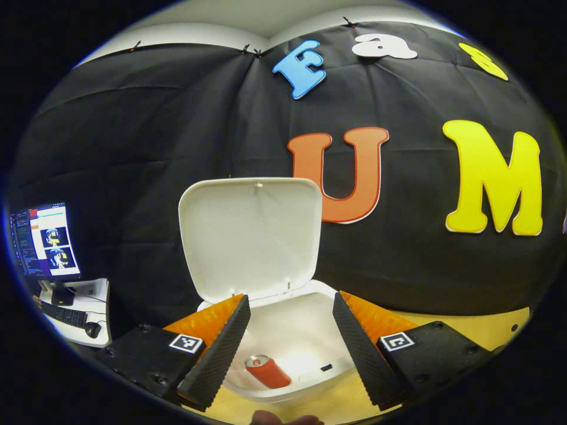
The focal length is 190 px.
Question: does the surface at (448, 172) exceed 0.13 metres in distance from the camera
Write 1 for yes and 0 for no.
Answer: 1

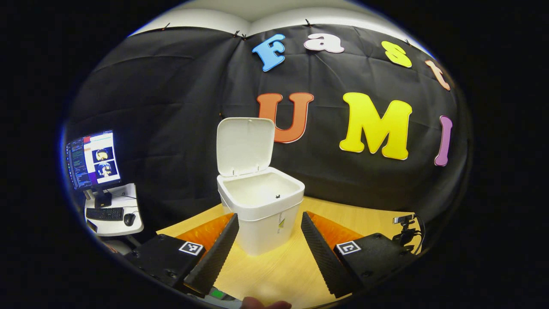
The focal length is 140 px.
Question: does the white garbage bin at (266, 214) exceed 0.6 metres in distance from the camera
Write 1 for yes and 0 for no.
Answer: 0

